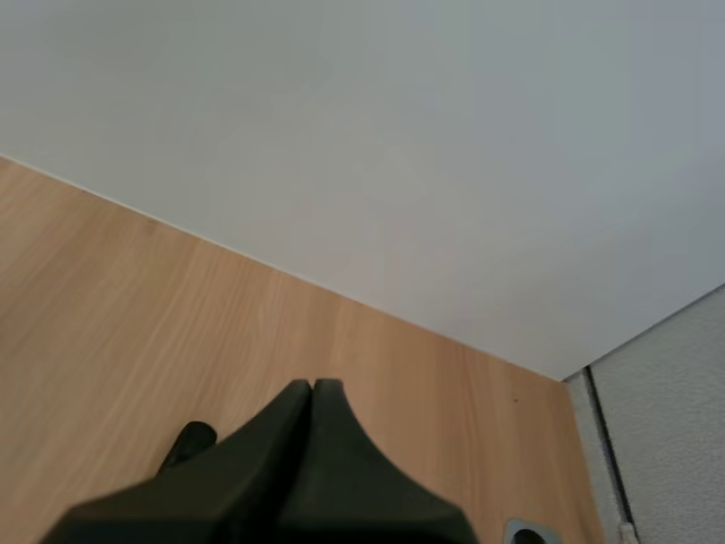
Question: From the viewpoint of this shot, is the surface at (x=227, y=274) under 80 cm away?
Answer: Yes

Question: i need the depth for the surface at (x=434, y=93)
Tell me briefly.
Answer: Approximately 32.3 cm.

Question: From the camera, how far is the surface at (x=427, y=183)? Tell me briefly.
Answer: 37.9 cm or so.

Question: At what distance from the camera does the surface at (x=53, y=42) appear? Tell me briefly.
Answer: Around 32.5 cm.

Question: Report the point-to-point distance between the surface at (x=227, y=274) and the surface at (x=632, y=279). Tell me briefly.
Answer: Somewhere around 40.9 cm.

Question: Tell me if the surface at (x=94, y=195) is nearer to the camera than 100 cm.
Answer: Yes

Question: Please tell me the depth of the surface at (x=632, y=279) as seen from the camera. Tell me briefly.
Answer: It's 43.6 cm away.

Question: Work out how far the surface at (x=390, y=274) is from the camera's viewpoint. Tell me briefly.
Answer: That's 46.8 cm.

